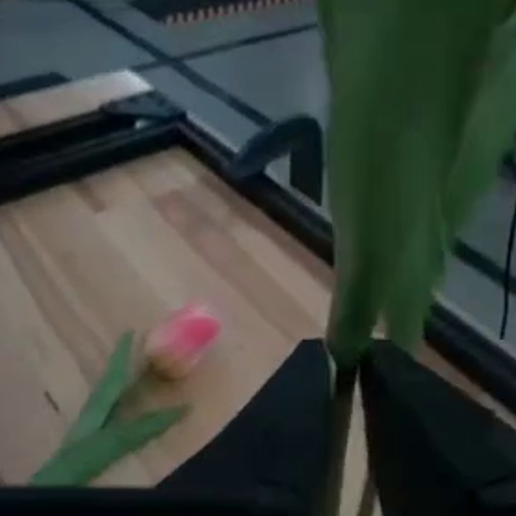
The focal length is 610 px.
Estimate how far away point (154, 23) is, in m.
3.045
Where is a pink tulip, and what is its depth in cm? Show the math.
Pixel: (182, 335)
Edge pixels: (152, 369), (210, 312)
Apparent size = sqrt((210 - 152)**2 + (369 - 312)**2) = 81 px
Real size ~ 4.6 cm
Depth = focal length * real size / apparent size = 610 * 4.6 / 81 = 34.6 cm
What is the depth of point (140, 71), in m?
2.621
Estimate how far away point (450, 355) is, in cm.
36.3
